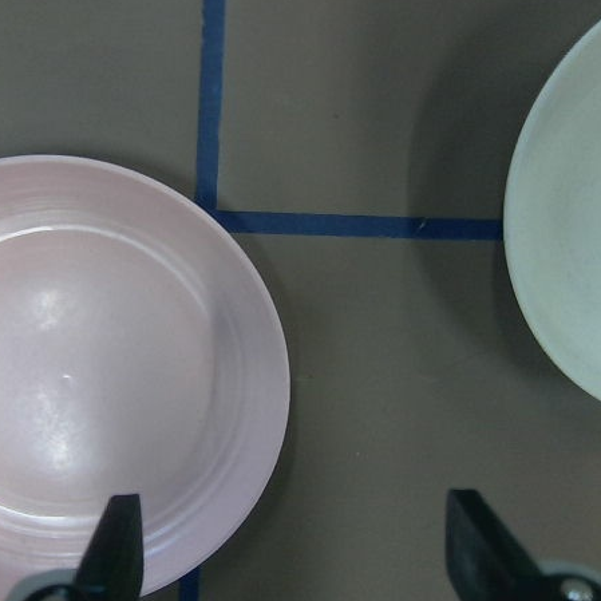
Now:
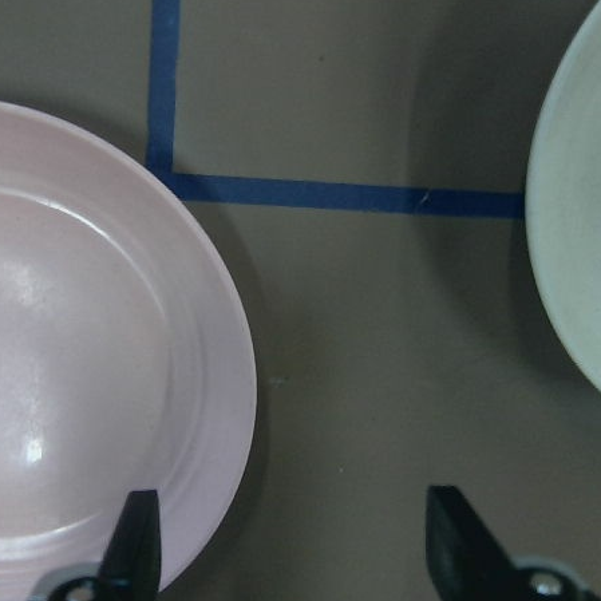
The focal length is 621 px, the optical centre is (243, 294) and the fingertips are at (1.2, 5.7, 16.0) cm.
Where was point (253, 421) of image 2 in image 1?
[287, 412]
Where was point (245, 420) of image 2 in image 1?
[280, 412]
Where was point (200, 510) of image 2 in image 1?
[241, 489]
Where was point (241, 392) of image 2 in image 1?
[276, 388]
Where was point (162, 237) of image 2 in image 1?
[210, 261]
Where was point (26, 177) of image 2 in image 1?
[99, 216]
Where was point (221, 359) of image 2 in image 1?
[259, 360]
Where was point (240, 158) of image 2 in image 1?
[271, 197]
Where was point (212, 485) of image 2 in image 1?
[250, 467]
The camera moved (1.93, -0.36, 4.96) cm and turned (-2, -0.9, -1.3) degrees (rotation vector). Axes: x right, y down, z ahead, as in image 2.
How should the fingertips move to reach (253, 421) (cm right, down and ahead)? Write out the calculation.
In image 1: (287, 412)
Lens distortion: small
Corrected for the turn = (287, 412) rotated by (2, 0.9, 1.3) degrees = (294, 391)
Disparity in x = 294 − 253 = 41 px
Pixels from centre = 294 − 243 = 51 px
Depth = (focal length × move right − pixels from centre × move ahead) / disparity = (621 × 1.93 − 51 × 4.96) / 41 = (1198.53 − 252.96) / 41 = 945.57 / 41 = 23.1 cm
Right of the camera = (x − centre x) × depth / focal length = (253 − 243) × 23.1 / 621 = 0.4 cm
Down from the camera = (y − centre y) × depth / focal length = (421 − 294) × 23.1 / 621 = 4.7 cm
From the fingertips = (right, down, depth) − fingertips = (0.4, 4.7, 23.1) − (1.2, 5.7, 16.0) = (-0.8, -1.0, 7.1) cm
Is that point where the fingertips would close? no
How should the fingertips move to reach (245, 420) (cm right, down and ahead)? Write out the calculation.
In image 1: (280, 412)
Lens distortion: small
Corrected for the turn = (280, 412) rotated by (2, 0.9, 1.3) degrees = (287, 391)
Disparity in x = 287 − 245 = 42 px
Pixels from centre = 287 − 243 = 44 px
Depth = (focal length × move right − pixels from centre × move ahead) / disparity = (621 × 1.93 − 44 × 4.96) / 42 = (1198.53 − 218.24) / 42 = 980.29 / 42 = 23.3 cm
Right of the camera = (x − centre x) × depth / focal length = (245 − 243) × 23.3 / 621 = 0.1 cm
Down from the camera = (y − centre y) × depth / focal length = (420 − 294) × 23.3 / 621 = 4.7 cm
From the fingertips = (right, down, depth) − fingertips = (0.1, 4.7, 23.3) − (1.2, 5.7, 16.0) = (-1.1, -1.0, 7.3) cm
Is that point where the fingertips would close? no
